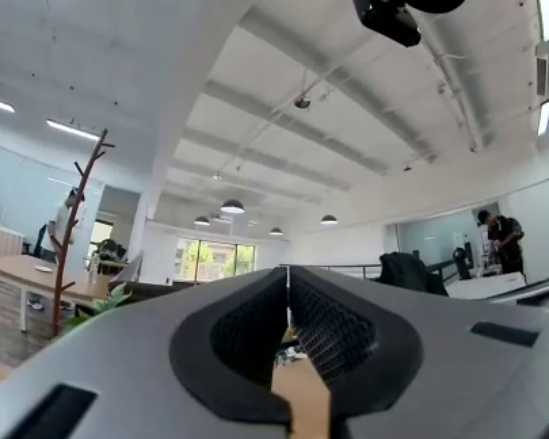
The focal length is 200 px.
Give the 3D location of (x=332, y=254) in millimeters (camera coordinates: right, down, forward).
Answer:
(1951, 1213, 6924)

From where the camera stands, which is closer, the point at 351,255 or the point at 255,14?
the point at 255,14

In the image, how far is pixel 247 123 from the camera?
395.0cm

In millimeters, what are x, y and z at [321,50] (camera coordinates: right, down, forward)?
(624, -2234, 2101)

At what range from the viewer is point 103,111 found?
3.42 metres

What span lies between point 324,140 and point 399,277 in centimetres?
386.3

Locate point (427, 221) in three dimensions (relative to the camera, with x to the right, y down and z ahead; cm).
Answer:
(436.1, 24.5, 509.6)

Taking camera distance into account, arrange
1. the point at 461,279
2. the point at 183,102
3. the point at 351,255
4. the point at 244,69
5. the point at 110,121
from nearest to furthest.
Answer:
the point at 183,102 → the point at 461,279 → the point at 244,69 → the point at 110,121 → the point at 351,255

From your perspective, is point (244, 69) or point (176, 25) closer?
point (176, 25)

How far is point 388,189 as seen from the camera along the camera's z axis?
570.1 centimetres

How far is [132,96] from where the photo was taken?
10.262 ft

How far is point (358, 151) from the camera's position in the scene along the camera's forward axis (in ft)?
15.88

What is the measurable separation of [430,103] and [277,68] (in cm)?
283.0

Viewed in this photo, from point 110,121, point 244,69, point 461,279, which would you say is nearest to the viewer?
point 461,279

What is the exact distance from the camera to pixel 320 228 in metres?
7.41

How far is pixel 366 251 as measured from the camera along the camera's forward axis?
615.4cm

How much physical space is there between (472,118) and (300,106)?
11.012 feet

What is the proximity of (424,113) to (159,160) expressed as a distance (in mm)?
4566

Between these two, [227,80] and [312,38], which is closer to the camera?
[312,38]

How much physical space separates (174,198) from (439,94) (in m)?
7.77

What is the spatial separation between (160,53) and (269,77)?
177.3 centimetres

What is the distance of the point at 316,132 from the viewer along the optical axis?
4.16 m

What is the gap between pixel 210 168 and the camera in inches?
225.91
